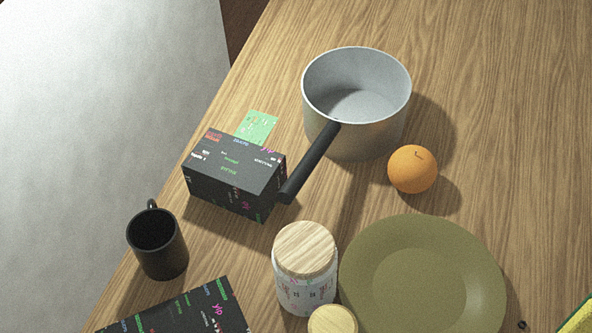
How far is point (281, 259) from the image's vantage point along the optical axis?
2.118 ft

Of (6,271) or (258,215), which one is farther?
(6,271)

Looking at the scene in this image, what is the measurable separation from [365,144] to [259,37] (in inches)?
14.15

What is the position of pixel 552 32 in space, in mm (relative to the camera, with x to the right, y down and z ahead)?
(486, -255, 1054)

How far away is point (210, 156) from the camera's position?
2.629 ft

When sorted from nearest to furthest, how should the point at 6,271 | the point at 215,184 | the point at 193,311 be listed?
1. the point at 193,311
2. the point at 215,184
3. the point at 6,271

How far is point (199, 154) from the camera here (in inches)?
31.66

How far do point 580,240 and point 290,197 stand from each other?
42.2 cm

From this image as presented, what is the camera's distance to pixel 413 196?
837 mm

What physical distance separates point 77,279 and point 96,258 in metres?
0.065

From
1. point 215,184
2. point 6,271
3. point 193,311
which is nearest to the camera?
point 193,311

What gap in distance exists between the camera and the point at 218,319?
2.310 feet

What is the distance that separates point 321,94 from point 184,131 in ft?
2.077

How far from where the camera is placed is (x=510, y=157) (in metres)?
0.876

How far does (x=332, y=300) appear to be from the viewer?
72.5cm

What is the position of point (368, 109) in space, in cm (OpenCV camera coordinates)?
(12.3, -9.7, 94.3)

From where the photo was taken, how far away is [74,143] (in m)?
1.040

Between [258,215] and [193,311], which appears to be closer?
[193,311]

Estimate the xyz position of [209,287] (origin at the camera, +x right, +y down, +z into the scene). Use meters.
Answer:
(-0.114, 0.160, 0.731)

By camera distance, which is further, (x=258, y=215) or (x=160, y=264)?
(x=258, y=215)

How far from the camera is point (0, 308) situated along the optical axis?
948 millimetres

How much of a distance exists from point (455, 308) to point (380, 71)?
403mm

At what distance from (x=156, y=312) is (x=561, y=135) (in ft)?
2.230
